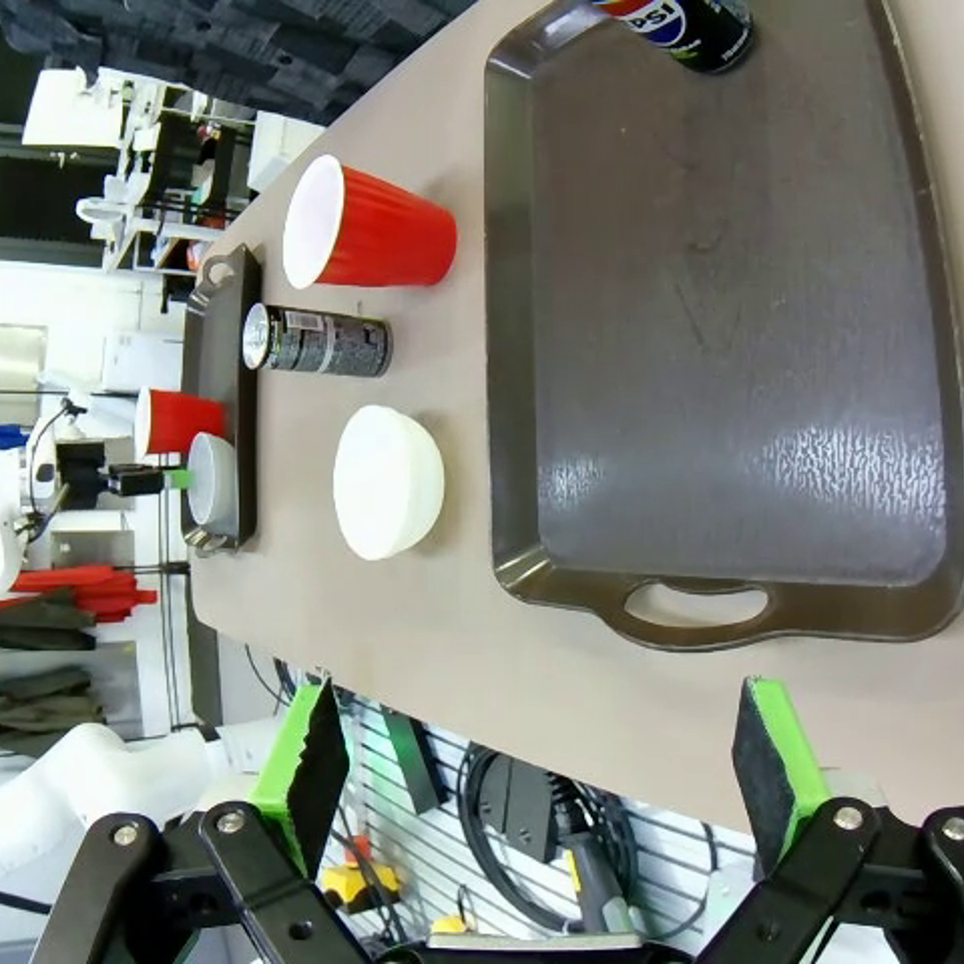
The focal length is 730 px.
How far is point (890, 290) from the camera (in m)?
0.28
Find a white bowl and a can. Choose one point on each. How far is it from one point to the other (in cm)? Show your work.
White bowl: pixel (388, 470), depth ≈ 52.0 cm
Can: pixel (286, 340), depth ≈ 53.2 cm
Gap across the image ≈ 13.3 cm
Depth gap = 53.2 − 52.0 = 1.2 cm
Distance = √(gap across the image² + depth gap²) = √(13.3² + 1.2²) = 13.4 cm
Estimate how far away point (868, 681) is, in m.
0.29
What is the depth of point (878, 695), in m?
0.29
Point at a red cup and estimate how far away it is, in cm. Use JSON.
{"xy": [356, 229], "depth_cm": 46.1}
